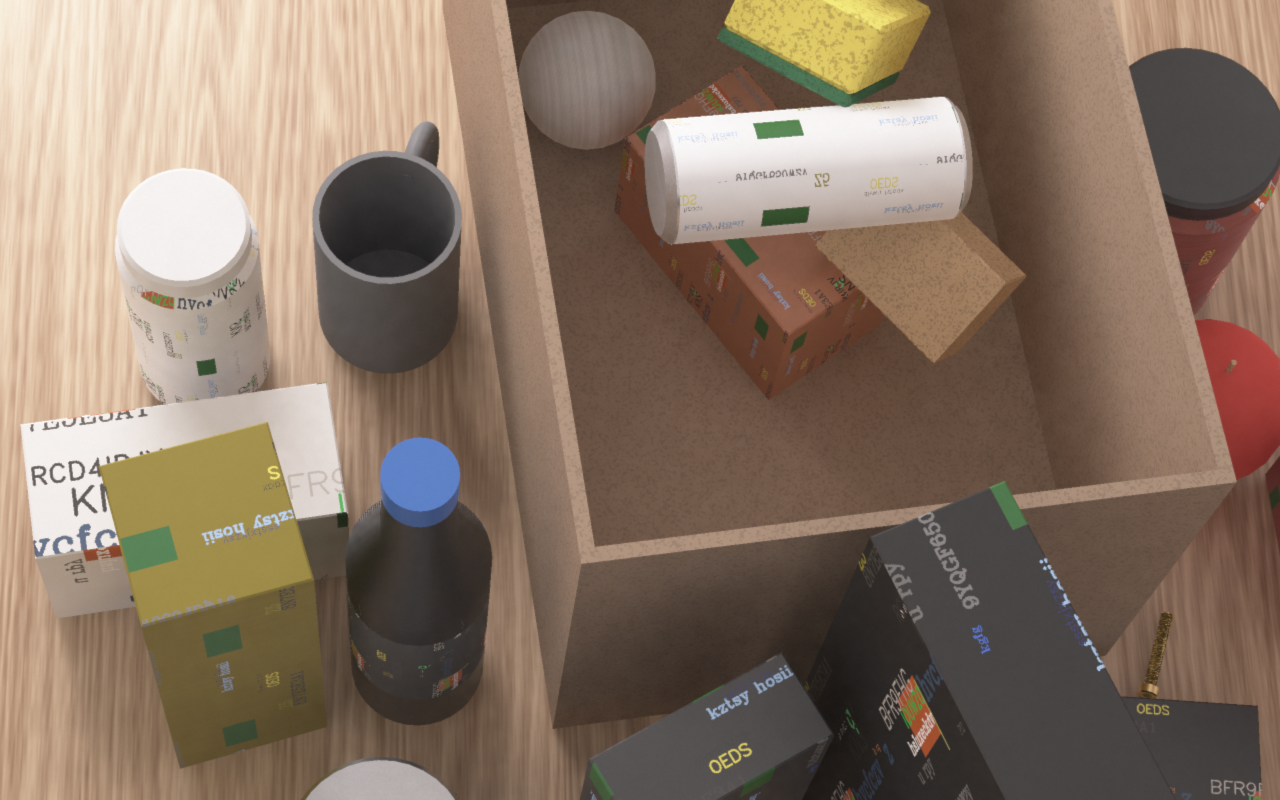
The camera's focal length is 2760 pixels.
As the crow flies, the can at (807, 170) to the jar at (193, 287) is 0.3 m.
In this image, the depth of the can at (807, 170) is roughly 1.2 m.
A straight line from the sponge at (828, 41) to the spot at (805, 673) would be 0.3 m long.
